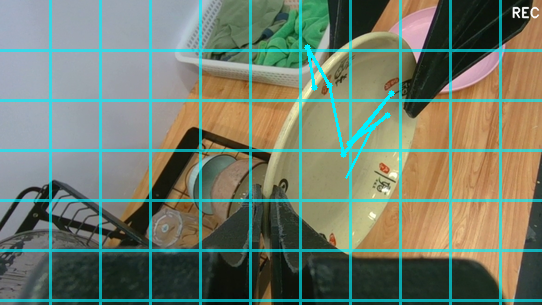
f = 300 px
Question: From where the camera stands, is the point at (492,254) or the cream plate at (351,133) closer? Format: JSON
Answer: {"answer": "cream plate at (351,133)"}

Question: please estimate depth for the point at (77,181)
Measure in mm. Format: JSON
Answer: {"answer_mm": 570}

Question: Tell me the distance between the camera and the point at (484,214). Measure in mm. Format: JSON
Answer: {"answer_mm": 441}

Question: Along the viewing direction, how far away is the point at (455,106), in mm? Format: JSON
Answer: {"answer_mm": 523}

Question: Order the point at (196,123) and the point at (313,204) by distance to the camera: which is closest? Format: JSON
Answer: {"answer": "point at (313,204)"}

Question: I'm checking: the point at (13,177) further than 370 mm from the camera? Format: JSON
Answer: {"answer": true}

